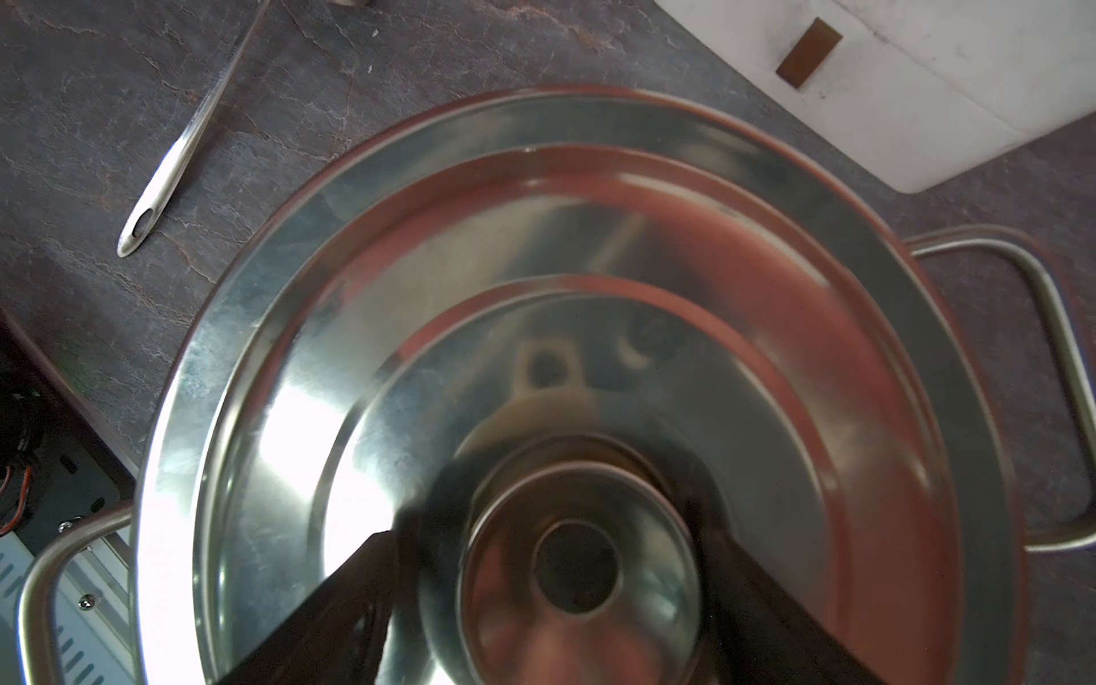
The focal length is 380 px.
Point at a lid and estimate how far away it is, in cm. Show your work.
Position in the image: (374, 401)
Endpoints: (168, 387), (975, 385)
Span in pixels = √((975 − 168)² + (387 − 385)²) = 807 px
Actual span ≈ 24.2 cm
Depth = focal length × actual span ÷ span in pixels = 380 × 24.2 ÷ 807 = 11.4 cm
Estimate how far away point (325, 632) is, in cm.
7.0
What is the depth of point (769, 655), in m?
0.07
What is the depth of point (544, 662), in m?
0.09
